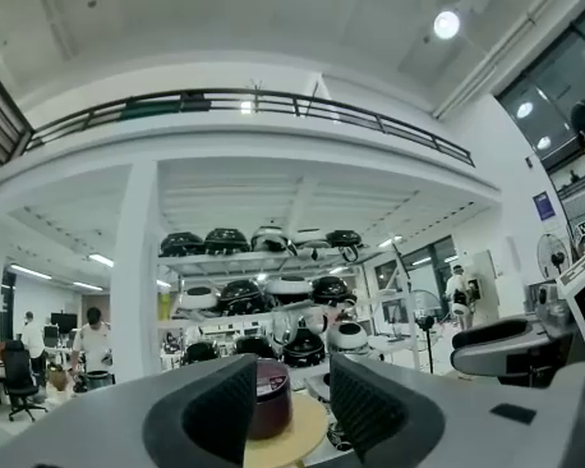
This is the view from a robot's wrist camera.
Question: Who's farther from the camera here, the surface at (276, 220) or the cooker near (271, 400)?
Answer: The surface at (276, 220).

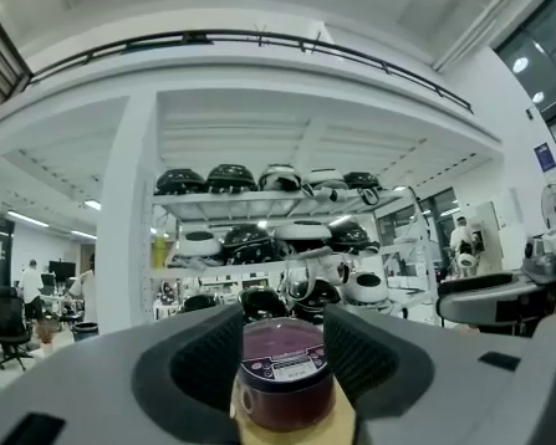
Question: Who's farther from the camera here, the rice cooker near (285, 377) or the surface at (322, 306)?
Answer: The surface at (322, 306).

